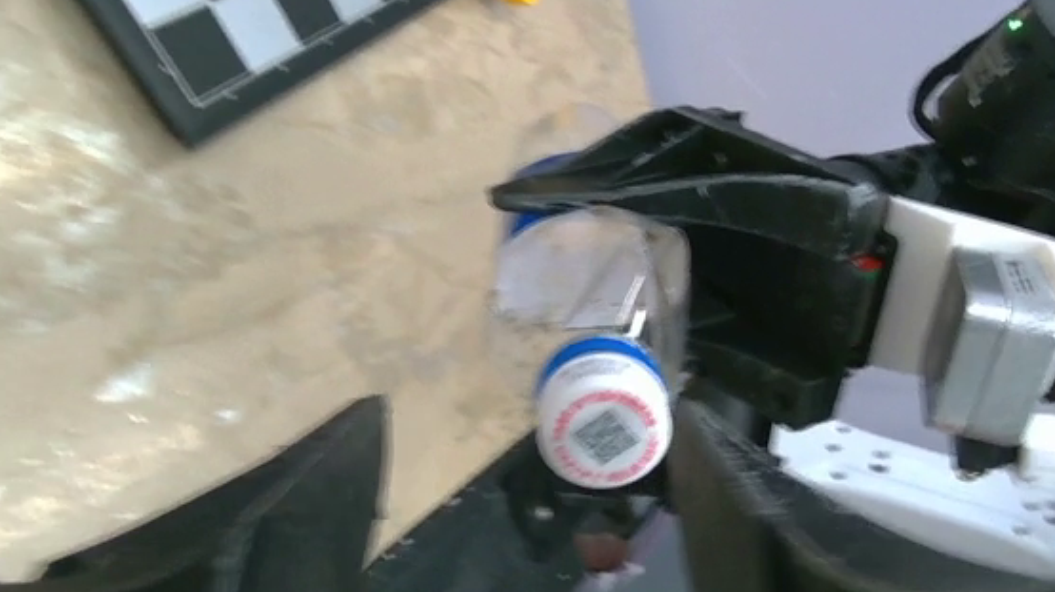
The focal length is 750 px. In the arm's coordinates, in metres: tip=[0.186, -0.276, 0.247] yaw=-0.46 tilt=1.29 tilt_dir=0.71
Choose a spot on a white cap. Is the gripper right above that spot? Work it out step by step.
White cap: pixel (602, 393)
Where the gripper would land: (42, 438)
Gap right in the picture ~ 0.020 m
Gap up in the picture ~ 0.005 m
Picture right, in the arm's axes = (cos(yaw), sin(yaw)) = (cos(-0.46), sin(-0.46)) = (0.896, -0.444)
Picture up, in the arm's axes = (-sin(yaw), cos(yaw)) = (0.444, 0.896)
Move = gap right * picture right + gap up * picture up = 0.020 * (0.896, -0.444) + 0.005 * (0.444, 0.896) = (0.020, -0.004) m
New position = tip + move = (0.186, -0.276) + (0.020, -0.004) = (0.206, -0.280) m
Distance to move = sqrt(0.020**2 + (-0.004)**2) = 0.02040 m
Lined up (within 0.02 m)? 0.02040 >= 0.02, so no
